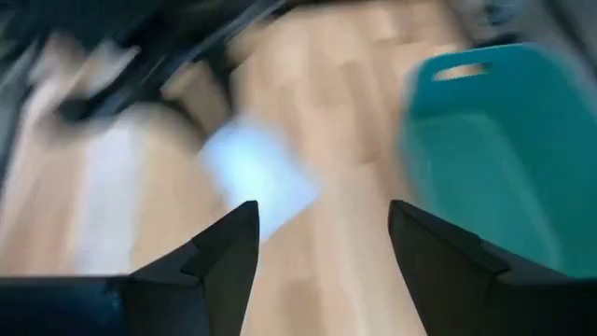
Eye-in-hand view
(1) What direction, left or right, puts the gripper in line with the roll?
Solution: Left.
